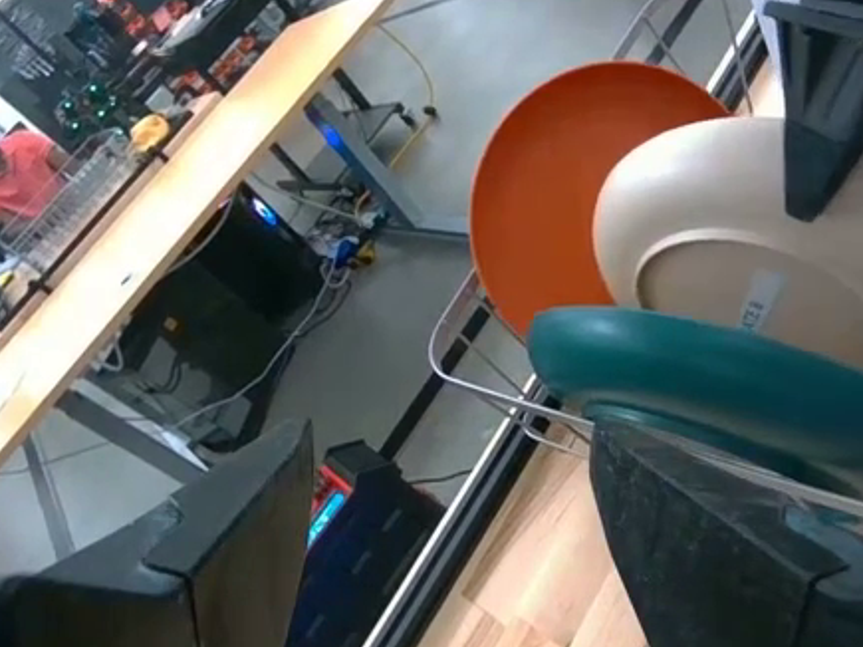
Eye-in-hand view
How far are you from the green plate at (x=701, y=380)? Measure from the fingertips. In inches, please.
Answer:
6 inches
